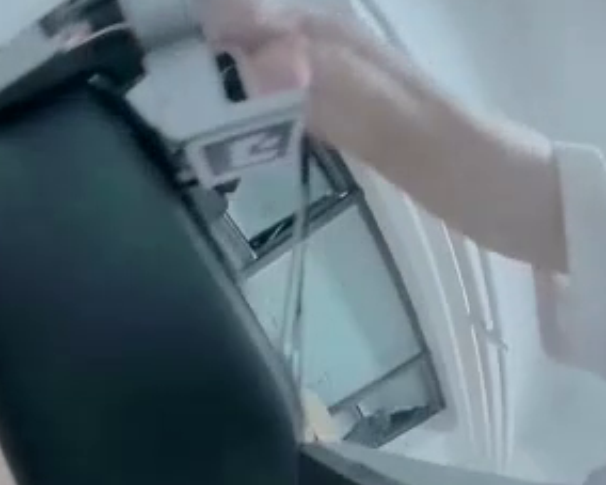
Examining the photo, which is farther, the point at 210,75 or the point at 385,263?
the point at 385,263

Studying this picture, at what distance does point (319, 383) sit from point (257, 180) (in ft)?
6.36

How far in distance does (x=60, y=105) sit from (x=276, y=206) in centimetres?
241.4

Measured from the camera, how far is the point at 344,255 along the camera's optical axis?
2.68 m

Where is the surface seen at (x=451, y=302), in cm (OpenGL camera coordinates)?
(126.9, -45.9, -286.9)

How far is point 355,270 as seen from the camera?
108.49 inches

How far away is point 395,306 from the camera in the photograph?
3.03 meters

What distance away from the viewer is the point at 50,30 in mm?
117

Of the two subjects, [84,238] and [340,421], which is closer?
[84,238]

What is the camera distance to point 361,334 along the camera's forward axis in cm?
299.8

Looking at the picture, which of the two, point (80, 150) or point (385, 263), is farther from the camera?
point (385, 263)

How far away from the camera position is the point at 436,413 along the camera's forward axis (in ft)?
11.92

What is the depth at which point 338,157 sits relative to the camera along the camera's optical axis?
2436 mm

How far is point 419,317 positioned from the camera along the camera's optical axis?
10.326ft

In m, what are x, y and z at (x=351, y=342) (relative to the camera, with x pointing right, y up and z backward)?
(0.463, -0.878, -2.982)

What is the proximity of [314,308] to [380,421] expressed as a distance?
130.1 cm

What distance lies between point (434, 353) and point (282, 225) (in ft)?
6.58

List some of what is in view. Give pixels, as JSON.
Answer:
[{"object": "broad black chair panel", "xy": [112, 334]}]
